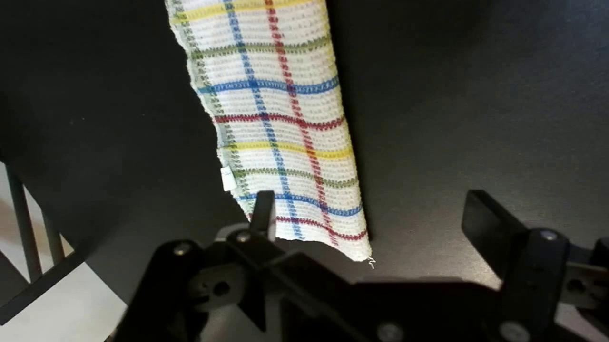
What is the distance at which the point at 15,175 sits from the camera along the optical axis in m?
0.59

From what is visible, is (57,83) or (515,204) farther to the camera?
(57,83)

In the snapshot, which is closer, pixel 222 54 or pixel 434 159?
pixel 434 159

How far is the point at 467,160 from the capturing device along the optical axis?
25.0 centimetres

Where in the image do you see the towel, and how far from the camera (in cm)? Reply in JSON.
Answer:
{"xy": [285, 119], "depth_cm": 29.1}

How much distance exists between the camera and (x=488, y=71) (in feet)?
0.70

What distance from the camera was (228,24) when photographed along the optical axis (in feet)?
0.87

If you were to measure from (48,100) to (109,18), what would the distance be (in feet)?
0.60

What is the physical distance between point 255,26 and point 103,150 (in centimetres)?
29.0

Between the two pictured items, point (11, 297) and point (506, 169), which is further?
point (11, 297)

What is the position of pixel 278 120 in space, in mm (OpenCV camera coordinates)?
(-25, -44, 297)

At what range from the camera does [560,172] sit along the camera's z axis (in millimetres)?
230

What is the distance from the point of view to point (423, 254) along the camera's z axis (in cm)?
31.7

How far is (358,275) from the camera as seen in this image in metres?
0.37

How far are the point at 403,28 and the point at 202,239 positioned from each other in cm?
35.9

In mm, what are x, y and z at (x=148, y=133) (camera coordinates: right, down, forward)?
(-173, -42, 380)

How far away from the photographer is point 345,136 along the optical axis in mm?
273

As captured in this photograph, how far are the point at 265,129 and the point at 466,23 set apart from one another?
0.17 meters
